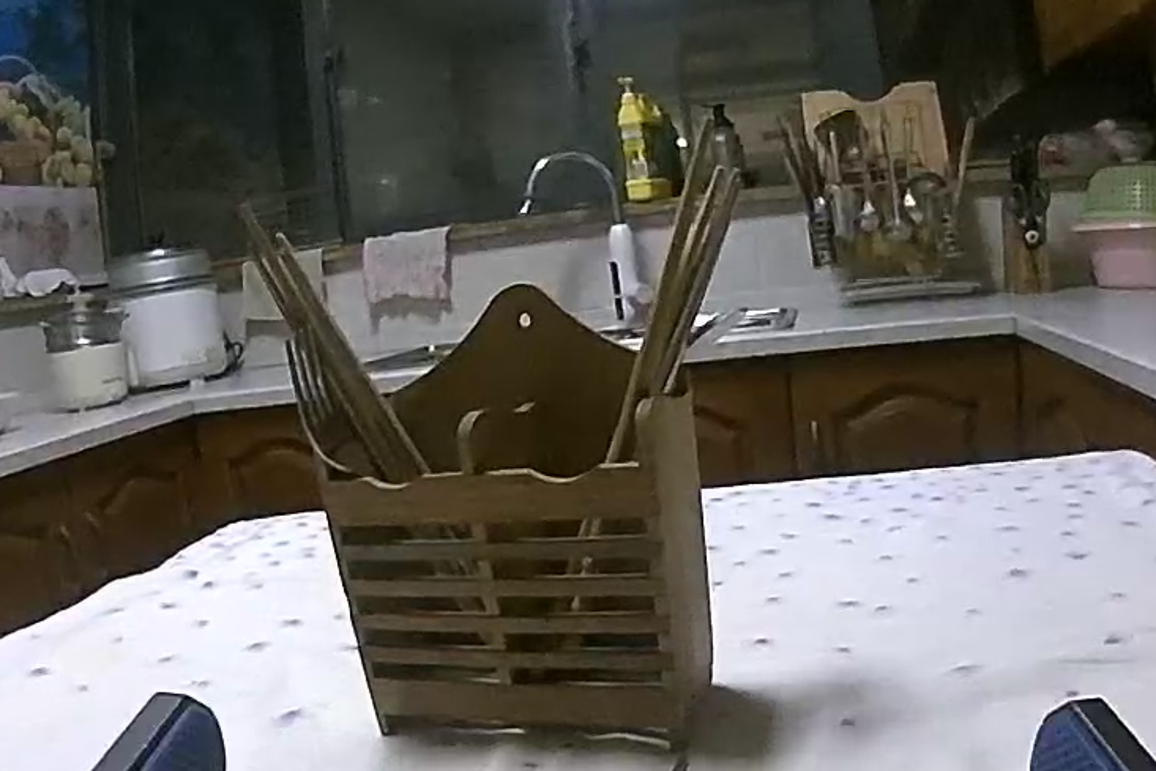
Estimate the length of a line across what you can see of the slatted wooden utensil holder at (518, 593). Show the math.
True size ≈ 18.6 cm
Edges: (498, 298), (527, 727)
Size in pixels = √((527 - 498)² + (727 - 298)²) = 430 px
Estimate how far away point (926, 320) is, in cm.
140.9
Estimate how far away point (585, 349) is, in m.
0.417
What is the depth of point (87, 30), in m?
2.261
